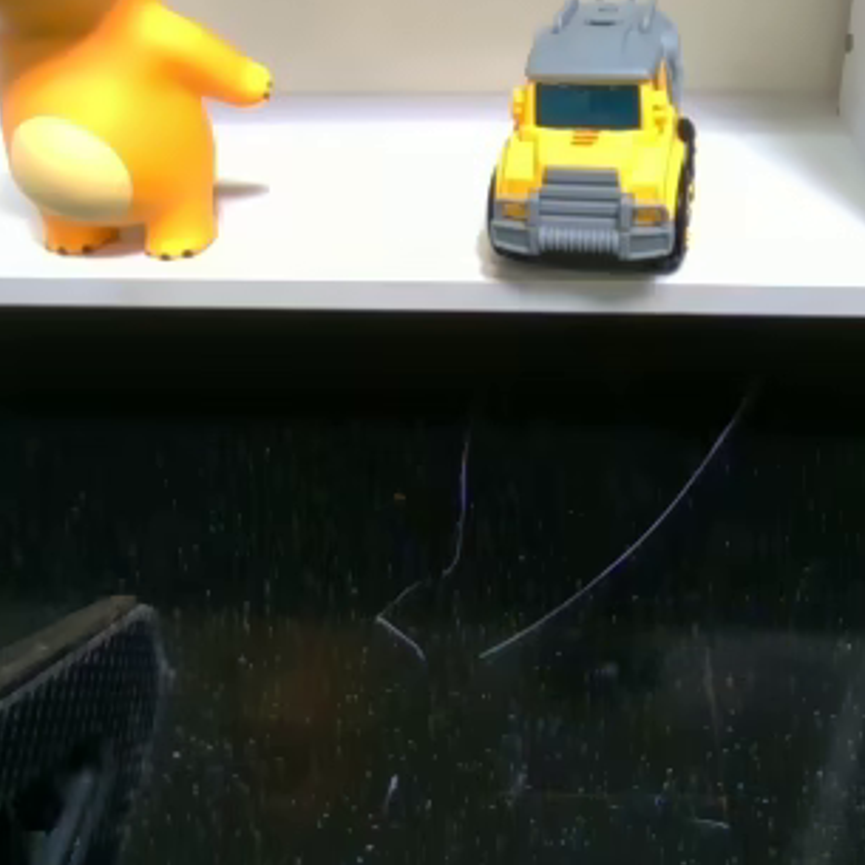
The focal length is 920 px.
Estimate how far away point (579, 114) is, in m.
0.26
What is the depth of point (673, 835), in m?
0.24
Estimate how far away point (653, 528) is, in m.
0.34
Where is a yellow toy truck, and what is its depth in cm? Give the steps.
Position in the image: (594, 188)
Edges: (586, 259), (606, 2)
Apparent size = √((606 − 586)² + (259 − 2)²) = 258 px
Physical size ≈ 7.8 cm
Depth = focal length × physical size ÷ apparent size = 920 × 7.8 ÷ 258 = 27.8 cm
